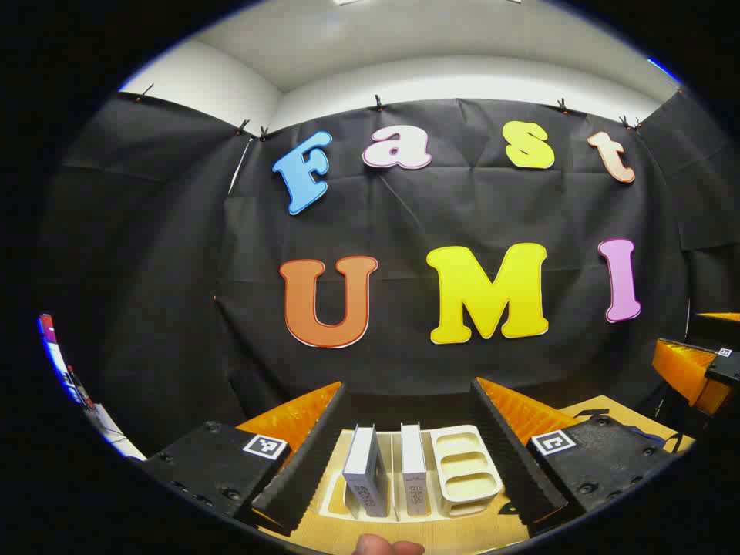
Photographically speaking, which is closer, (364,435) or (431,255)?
(364,435)

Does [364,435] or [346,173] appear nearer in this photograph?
[364,435]

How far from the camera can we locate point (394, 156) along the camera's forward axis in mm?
710

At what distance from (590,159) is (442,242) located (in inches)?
27.95

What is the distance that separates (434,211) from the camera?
0.651 meters

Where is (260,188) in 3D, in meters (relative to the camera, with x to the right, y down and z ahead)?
(-0.412, -0.360, 0.773)

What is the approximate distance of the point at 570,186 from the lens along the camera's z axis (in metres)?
0.545

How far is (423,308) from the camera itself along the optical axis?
61.9cm

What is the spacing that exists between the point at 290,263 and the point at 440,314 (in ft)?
1.495

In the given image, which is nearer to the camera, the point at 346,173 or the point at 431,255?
the point at 431,255

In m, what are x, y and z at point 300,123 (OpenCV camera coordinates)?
(-0.337, -0.742, 0.827)

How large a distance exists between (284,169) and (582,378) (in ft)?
4.295

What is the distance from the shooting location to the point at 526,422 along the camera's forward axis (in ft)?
0.247

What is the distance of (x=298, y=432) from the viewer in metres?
0.089

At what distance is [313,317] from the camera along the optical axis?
66.7 cm

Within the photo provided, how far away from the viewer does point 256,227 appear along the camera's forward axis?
0.730 metres

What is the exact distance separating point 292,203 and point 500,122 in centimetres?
84.0
